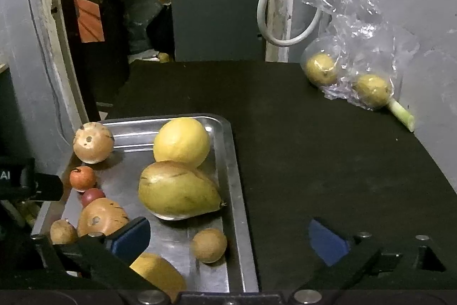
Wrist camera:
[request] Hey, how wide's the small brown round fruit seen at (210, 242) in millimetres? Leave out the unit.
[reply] 29
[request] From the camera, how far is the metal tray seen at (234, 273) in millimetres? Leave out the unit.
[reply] 194
